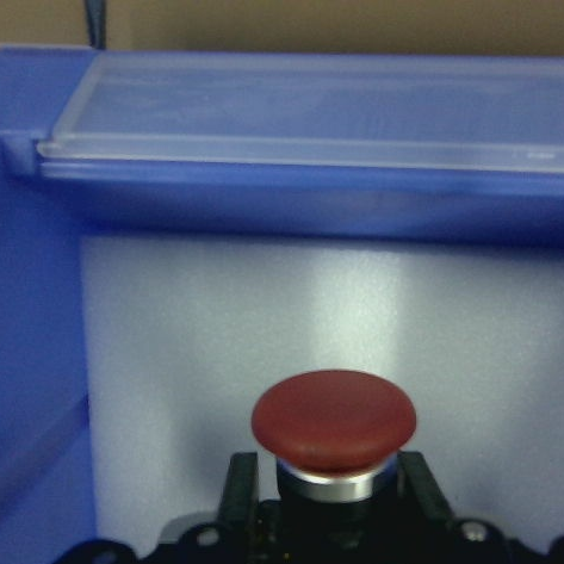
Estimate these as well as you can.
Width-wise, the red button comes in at 40 millimeters.
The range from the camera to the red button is 134 millimeters.
